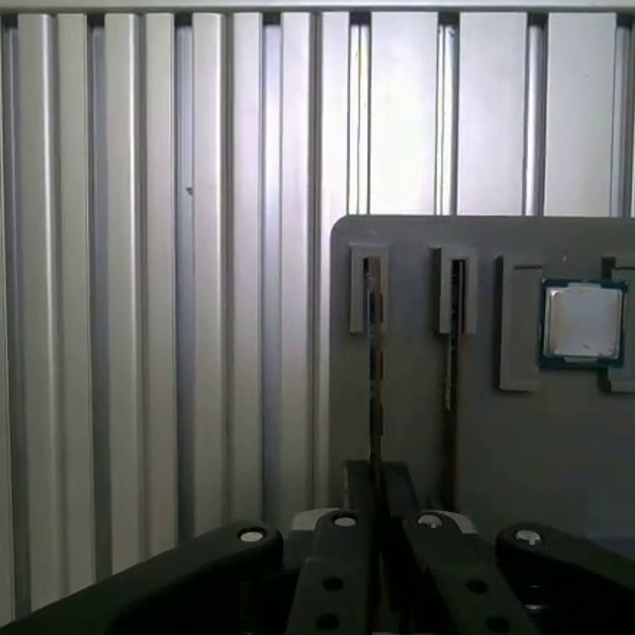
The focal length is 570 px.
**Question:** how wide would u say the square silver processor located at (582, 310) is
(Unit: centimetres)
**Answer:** 3.3

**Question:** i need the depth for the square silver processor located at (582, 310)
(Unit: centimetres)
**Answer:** 23.9

